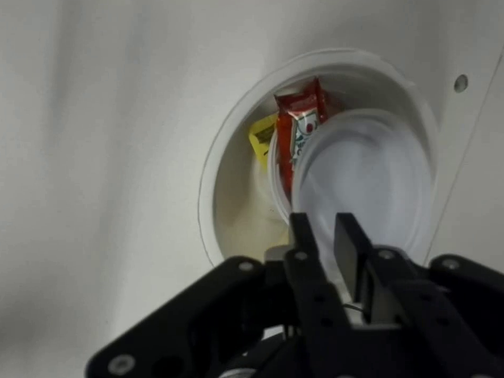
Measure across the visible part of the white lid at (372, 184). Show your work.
True size ≈ 8.0 cm
Edge pixels: (295, 211), (429, 165)
Size in the image = √((429 − 295)² + (211 − 165)²) = 142 px
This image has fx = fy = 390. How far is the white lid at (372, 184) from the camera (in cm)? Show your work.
Depth = focal length × true size / size in the image = 390 × 8.0 / 142 = 22.0 cm
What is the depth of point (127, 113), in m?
0.220
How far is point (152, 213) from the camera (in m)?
0.246
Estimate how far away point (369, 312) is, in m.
0.127
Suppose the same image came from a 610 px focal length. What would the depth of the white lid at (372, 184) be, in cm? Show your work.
Depth = focal length × true size / size in the image = 610 × 8.0 / 142 = 34.4 cm
